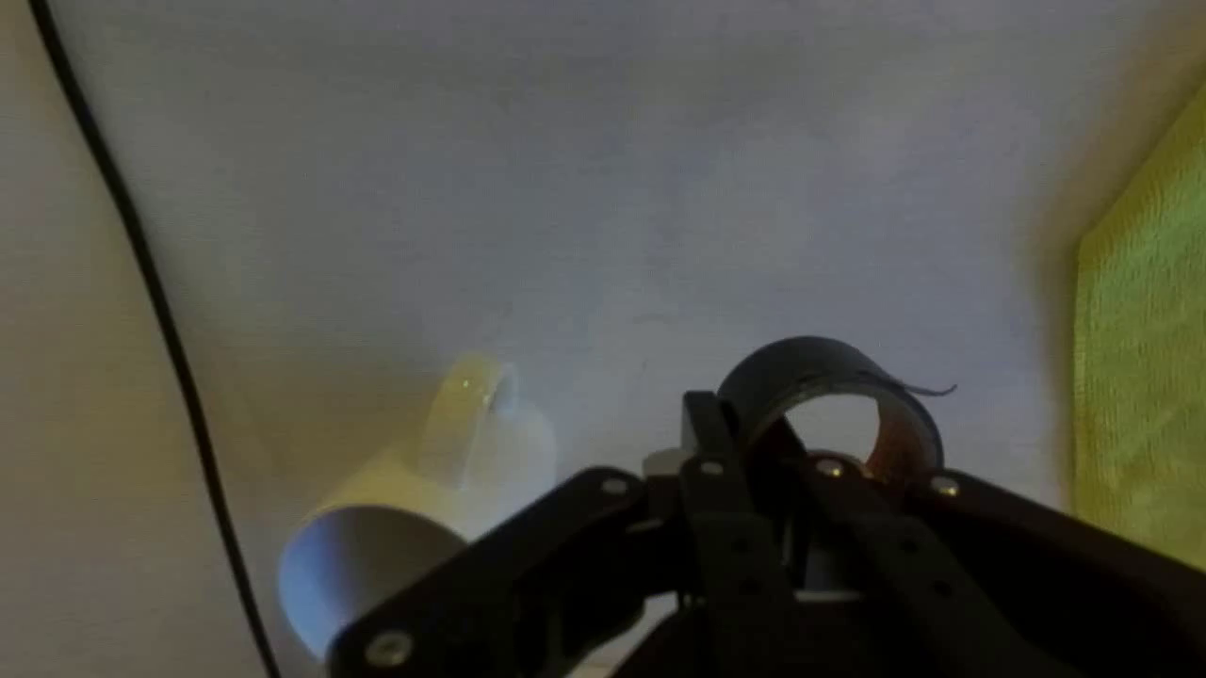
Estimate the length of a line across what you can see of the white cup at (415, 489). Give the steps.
True size ~ 12.0 cm
Edges: (278, 592), (529, 405)
Size in pixels = sqrt((529 - 278)**2 + (592 - 405)**2) = 313 px
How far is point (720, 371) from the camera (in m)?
0.29
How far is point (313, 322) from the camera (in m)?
0.32
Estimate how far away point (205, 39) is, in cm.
27.5
